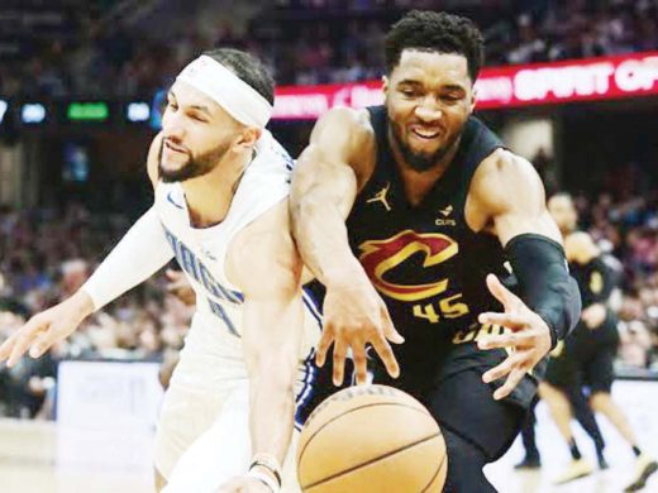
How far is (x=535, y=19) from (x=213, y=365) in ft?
51.0

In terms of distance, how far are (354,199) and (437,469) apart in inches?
35.2

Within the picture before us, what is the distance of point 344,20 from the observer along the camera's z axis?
22546 millimetres

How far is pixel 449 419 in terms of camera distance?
156 inches

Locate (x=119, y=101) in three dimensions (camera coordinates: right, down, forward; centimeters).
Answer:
(-320, -221, 2167)

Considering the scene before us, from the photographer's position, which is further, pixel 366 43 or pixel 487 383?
pixel 366 43

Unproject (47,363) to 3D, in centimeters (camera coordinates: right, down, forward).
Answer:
(-266, 111, 1341)

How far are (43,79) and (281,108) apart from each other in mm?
4663

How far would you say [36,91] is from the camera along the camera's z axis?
22193 mm

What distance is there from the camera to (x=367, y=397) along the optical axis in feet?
11.7

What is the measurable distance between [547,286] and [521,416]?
1.73ft

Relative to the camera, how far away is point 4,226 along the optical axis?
22404 millimetres

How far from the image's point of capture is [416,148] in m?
3.95

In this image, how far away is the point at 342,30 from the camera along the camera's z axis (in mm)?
22296

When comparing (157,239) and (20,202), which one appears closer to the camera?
(157,239)

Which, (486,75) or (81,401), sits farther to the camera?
(486,75)

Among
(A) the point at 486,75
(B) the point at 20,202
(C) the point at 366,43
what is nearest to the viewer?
(A) the point at 486,75

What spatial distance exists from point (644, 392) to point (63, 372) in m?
5.59

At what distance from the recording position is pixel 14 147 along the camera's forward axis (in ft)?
80.1

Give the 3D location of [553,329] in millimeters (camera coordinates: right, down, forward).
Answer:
(568, 209, 3568)

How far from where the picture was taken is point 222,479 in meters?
3.76

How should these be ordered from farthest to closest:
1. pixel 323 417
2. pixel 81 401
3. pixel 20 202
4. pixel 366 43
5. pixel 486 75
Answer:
1. pixel 20 202
2. pixel 366 43
3. pixel 486 75
4. pixel 81 401
5. pixel 323 417

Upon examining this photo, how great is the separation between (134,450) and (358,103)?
8796mm
